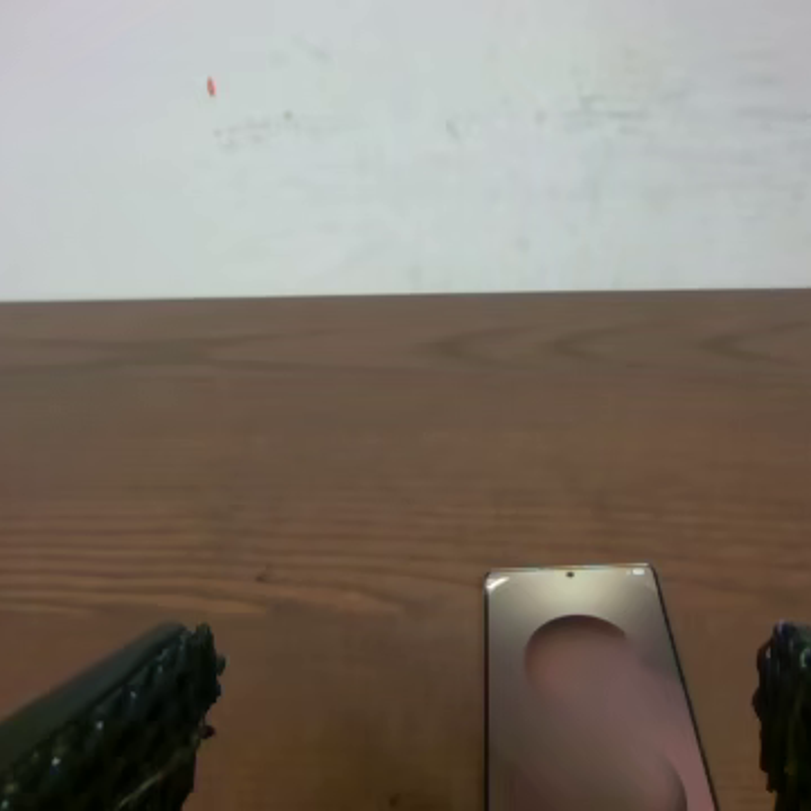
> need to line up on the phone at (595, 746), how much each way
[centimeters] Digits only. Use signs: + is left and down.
-4.0, 16.0
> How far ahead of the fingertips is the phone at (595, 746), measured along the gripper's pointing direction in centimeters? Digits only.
11.6
